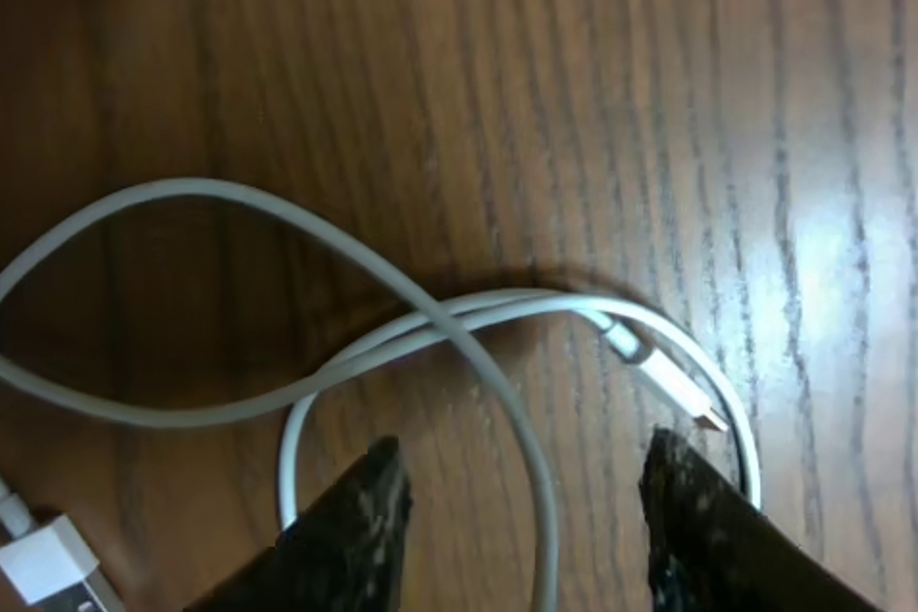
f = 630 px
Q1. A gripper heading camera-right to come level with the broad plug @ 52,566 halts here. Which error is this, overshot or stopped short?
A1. overshot

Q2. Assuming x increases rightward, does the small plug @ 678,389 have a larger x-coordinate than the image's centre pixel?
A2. yes

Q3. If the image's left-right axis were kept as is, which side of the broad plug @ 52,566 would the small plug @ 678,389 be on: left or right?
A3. right

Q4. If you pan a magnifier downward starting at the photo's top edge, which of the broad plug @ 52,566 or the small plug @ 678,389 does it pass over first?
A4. the small plug

